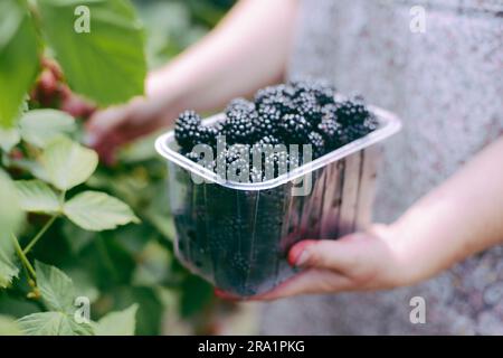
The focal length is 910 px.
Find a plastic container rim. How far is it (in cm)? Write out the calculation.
Pixel: (292, 175)
Endpoints: (160, 154), (399, 130)
Apparent size = √((399 - 160)² + (154 - 130)²) = 240 px
True size ≈ 17.0 cm
Depth = focal length · true size / apparent size = 910 · 17.0 / 240 = 64.5 cm
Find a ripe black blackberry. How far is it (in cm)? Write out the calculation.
Pixel: (276, 99)
Endpoints: (255, 95), (293, 103)
Apparent size = √((293 - 255)² + (103 - 95)²) = 39 px
True size ≈ 2.8 cm
Depth = focal length · true size / apparent size = 910 · 2.8 / 39 = 65.3 cm
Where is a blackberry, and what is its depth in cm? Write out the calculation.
Pixel: (239, 123)
Endpoints: (236, 142), (244, 100)
Apparent size = √((244 - 236)² + (142 - 100)²) = 43 px
True size ≈ 2.9 cm
Depth = focal length · true size / apparent size = 910 · 2.9 / 43 = 61.4 cm
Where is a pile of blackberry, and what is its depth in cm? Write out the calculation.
Pixel: (277, 126)
Endpoints: (179, 144), (371, 113)
Apparent size = √((371 - 179)² + (144 - 113)²) = 194 px
True size ≈ 13.4 cm
Depth = focal length · true size / apparent size = 910 · 13.4 / 194 = 62.9 cm
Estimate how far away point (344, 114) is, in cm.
64.8
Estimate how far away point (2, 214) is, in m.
0.43
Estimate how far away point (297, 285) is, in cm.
67.1
